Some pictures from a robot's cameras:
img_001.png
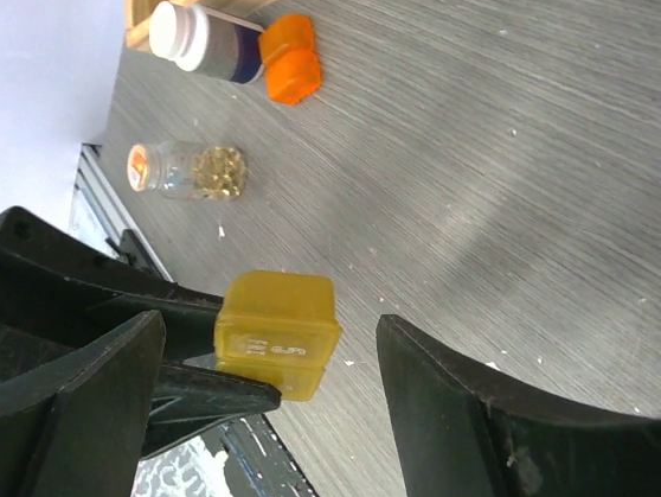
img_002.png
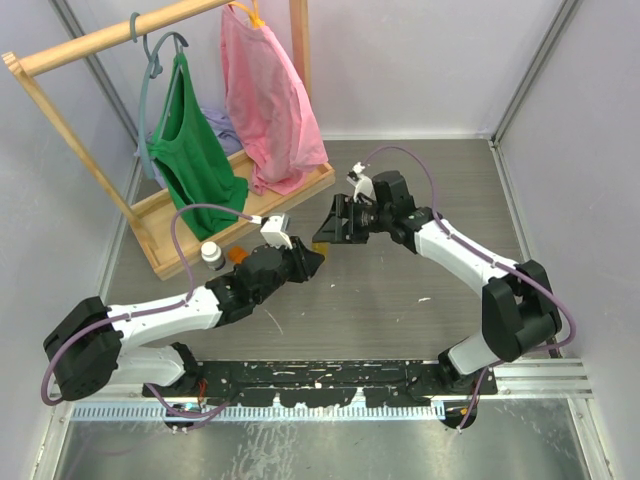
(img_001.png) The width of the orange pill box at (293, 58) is 4.4 centimeters.
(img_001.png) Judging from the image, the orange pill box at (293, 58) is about 6.3 centimeters long.
